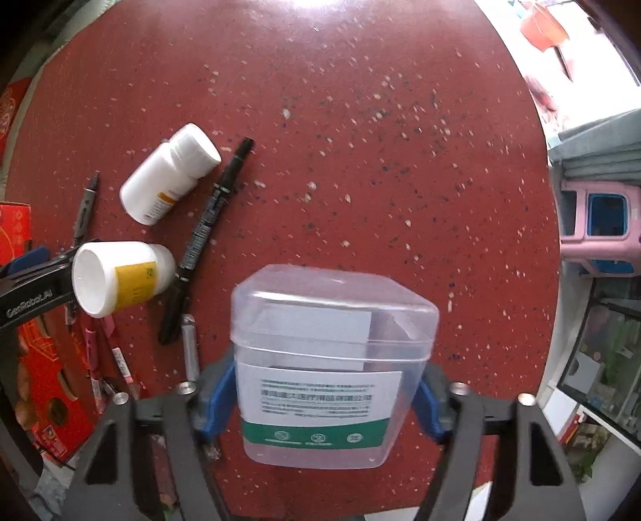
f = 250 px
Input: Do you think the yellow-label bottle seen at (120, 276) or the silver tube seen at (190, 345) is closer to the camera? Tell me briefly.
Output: It's the yellow-label bottle.
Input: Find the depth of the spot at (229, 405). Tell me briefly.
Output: About 0.083 m.
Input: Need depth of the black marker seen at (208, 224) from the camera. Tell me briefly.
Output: 0.123 m.
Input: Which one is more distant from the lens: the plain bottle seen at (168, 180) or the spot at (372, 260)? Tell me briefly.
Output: The more distant is the spot at (372, 260).
